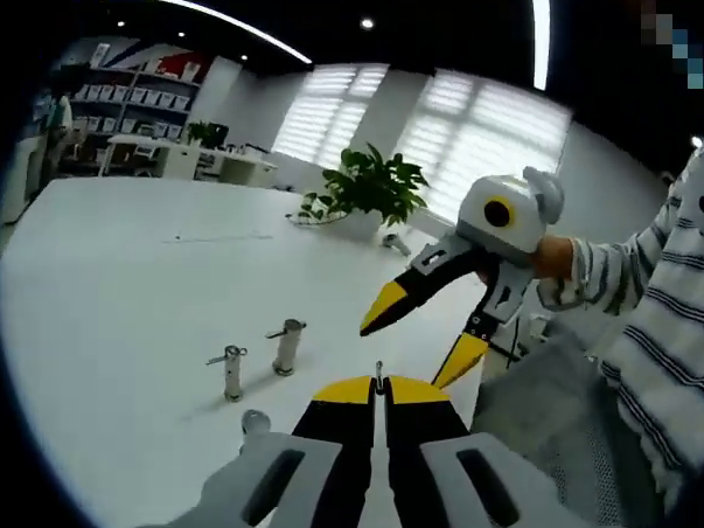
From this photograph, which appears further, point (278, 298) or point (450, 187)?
point (450, 187)

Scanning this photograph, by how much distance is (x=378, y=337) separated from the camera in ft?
1.26

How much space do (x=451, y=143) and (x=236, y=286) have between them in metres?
2.61

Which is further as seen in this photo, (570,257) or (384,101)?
(384,101)

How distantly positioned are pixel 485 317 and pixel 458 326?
402mm

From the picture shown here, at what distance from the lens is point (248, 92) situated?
13.310 feet

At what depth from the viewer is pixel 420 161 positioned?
2454 millimetres

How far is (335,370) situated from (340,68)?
4.29m

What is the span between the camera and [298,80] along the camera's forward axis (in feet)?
11.64

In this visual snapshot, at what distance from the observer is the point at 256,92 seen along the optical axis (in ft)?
13.82

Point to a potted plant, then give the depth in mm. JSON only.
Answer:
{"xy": [364, 188], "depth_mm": 852}

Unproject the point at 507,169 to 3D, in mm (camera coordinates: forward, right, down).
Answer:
(1967, 1511, -950)

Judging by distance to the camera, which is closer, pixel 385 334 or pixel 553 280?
pixel 553 280

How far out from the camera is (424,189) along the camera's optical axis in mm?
2460

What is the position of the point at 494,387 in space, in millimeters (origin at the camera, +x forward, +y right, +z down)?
(303, 217, 193)

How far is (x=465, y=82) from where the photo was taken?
81.37 inches

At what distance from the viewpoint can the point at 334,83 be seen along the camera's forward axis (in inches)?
122.79

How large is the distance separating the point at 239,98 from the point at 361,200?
517.3cm
